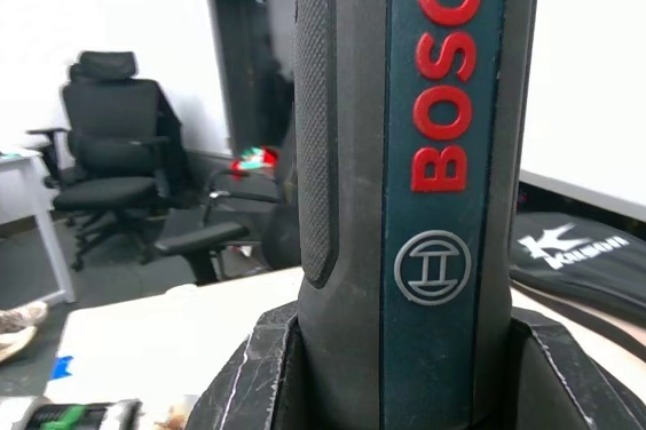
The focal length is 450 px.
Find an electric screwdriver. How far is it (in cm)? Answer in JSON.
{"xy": [410, 80], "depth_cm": 6.0}
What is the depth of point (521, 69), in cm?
6.3
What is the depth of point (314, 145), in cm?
6.5
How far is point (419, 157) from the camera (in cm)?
6.2
